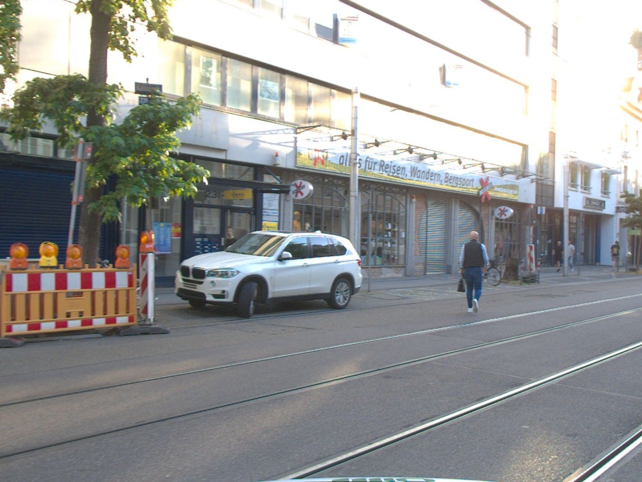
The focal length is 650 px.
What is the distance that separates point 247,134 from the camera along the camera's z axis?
19867 mm

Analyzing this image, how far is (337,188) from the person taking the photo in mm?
23843

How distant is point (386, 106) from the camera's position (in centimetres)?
2545

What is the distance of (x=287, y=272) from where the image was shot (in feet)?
46.6

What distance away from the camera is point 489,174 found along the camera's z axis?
31571 mm

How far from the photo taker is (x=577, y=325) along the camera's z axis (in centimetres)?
1312

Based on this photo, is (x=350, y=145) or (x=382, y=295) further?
(x=350, y=145)

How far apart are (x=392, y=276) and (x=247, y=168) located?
29.6 feet

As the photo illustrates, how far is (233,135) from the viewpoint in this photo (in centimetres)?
1945

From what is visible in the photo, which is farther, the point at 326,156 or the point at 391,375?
the point at 326,156

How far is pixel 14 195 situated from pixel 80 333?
6.51 metres

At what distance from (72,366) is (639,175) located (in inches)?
2059

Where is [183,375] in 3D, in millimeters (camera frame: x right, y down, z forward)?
(-1610, 1507, 7711)

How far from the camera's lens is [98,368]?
27.4 feet

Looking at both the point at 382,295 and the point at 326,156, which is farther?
the point at 326,156

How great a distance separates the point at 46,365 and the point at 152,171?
3.65m

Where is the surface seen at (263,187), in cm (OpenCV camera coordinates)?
(-166, -148, 1900)

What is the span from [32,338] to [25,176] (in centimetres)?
697

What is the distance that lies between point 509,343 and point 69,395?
6847mm

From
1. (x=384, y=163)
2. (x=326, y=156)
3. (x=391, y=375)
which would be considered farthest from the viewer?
(x=384, y=163)

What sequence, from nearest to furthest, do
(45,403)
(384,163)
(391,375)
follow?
(45,403) < (391,375) < (384,163)

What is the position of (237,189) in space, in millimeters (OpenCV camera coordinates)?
(-2340, -1388, 18354)

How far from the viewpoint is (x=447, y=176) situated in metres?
28.5
